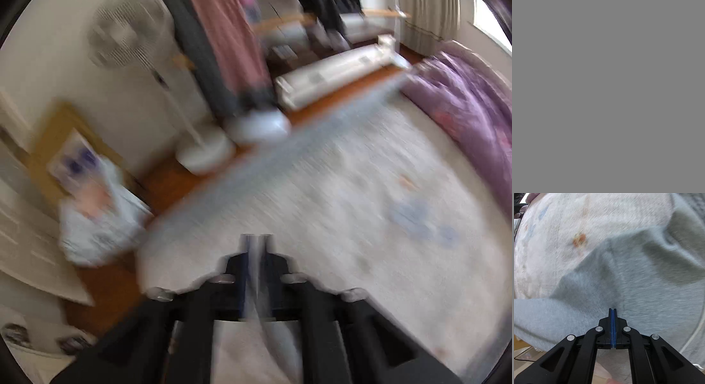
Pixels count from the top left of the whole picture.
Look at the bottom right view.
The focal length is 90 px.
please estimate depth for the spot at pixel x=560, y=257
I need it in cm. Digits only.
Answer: 16.6
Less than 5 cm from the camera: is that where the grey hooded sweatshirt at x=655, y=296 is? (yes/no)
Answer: No
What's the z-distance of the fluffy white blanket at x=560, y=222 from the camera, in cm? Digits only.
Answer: 15.6
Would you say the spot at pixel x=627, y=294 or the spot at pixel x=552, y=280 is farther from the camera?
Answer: spot at pixel x=552, y=280
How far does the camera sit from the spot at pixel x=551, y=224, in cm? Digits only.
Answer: 16.7
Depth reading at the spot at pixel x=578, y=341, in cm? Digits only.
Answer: 6.6
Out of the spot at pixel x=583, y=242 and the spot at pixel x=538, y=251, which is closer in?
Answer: spot at pixel x=583, y=242
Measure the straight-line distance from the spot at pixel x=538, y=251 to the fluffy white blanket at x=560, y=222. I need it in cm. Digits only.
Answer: 11.3
